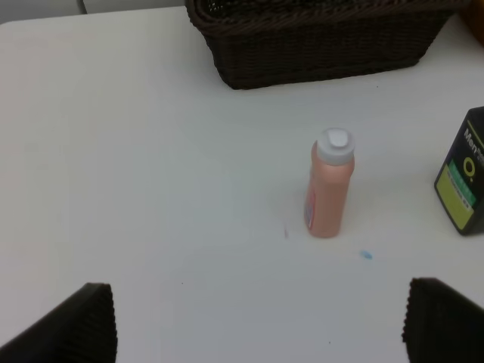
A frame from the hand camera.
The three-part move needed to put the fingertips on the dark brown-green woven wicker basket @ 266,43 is 0.02 m to the right, 0.02 m up and 0.42 m forward.
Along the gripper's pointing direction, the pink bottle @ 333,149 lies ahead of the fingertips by 0.22 m.
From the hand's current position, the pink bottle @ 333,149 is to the right.
